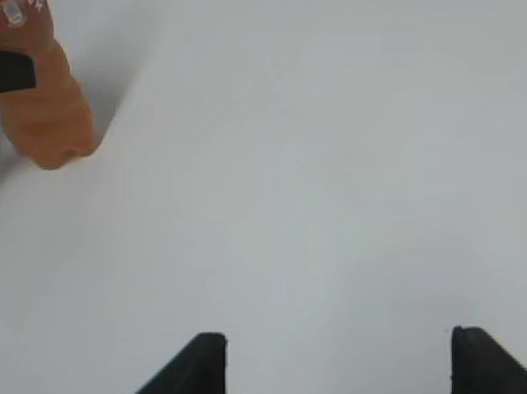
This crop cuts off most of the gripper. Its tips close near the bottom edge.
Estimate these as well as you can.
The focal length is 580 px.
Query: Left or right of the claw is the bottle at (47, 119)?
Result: left
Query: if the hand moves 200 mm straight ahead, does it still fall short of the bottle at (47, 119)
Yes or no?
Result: Yes
